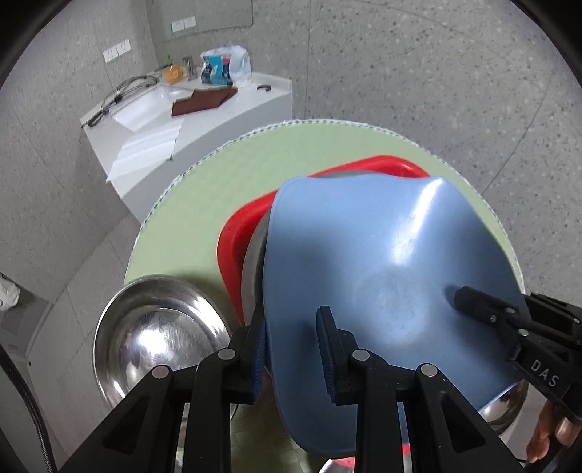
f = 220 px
Depth estimate for the spot at column 457, row 242, please. Reply in plain English.
The spot at column 457, row 242 sits about 191 millimetres away.
I need to know which of the spot at column 186, row 130 and the spot at column 364, row 248 is farther from the camera. Reply in plain English.
Farther: the spot at column 186, row 130
Point to a blue plate, then give the depth in mm.
column 382, row 262, 201 millimetres
